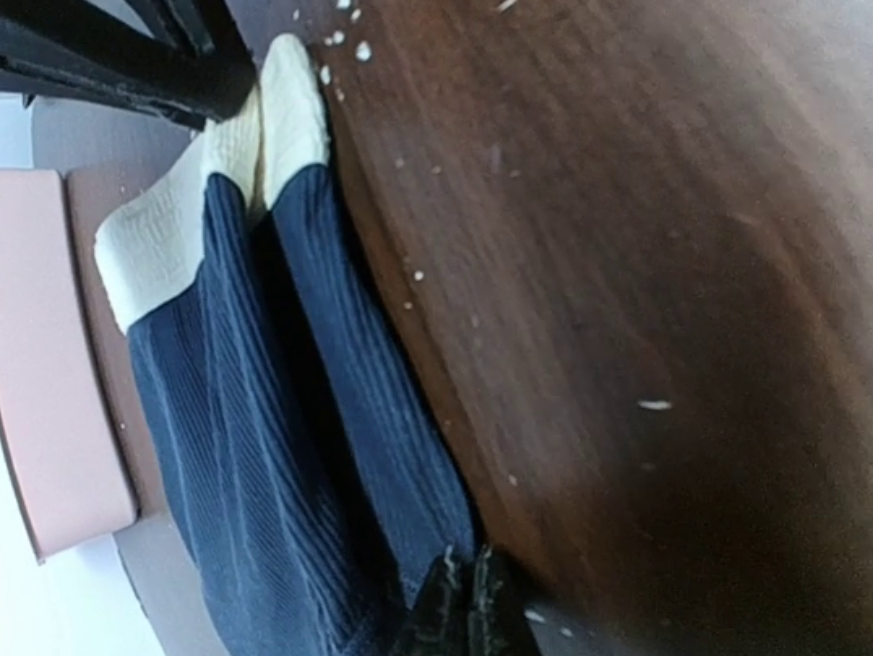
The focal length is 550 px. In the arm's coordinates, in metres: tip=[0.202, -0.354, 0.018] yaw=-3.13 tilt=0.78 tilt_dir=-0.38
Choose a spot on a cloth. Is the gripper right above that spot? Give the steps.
Cloth: pixel (315, 496)
Spot straight below the gripper: (468, 581)
Offset right in the image ≈ -0.033 m
Offset up in the image ≈ 0.009 m
Image right, in the arm's axes = (cos(yaw), sin(yaw)) = (cos(-3.13), sin(-3.13)) = (-1.000, -0.012)
Image up, in the arm's axes = (-sin(yaw), cos(yaw)) = (0.012, -1.000)
Move = offset right · image right + offset up · image up = -0.033 · (-1.000, -0.012) + 0.009 · (0.012, -1.000) = (0.033, -0.009) m
Target = tip + move = (0.202, -0.354) + (0.033, -0.009) = (0.235, -0.363) m
Distance to move = √(0.033² + (-0.009)²) = 0.034 m
Lined up (within 0.02 m)? 0.034 ≥ 0.02, so no
